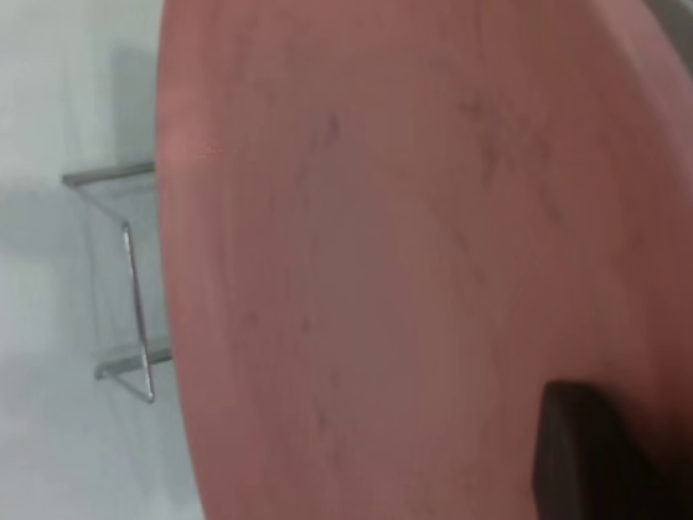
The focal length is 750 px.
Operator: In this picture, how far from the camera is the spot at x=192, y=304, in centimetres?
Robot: Estimated at 29.0 centimetres.
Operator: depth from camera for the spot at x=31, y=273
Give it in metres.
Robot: About 0.331 metres from the camera.
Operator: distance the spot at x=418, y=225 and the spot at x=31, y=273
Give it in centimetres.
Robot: 21.3 centimetres
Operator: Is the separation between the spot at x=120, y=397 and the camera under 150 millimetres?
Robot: no
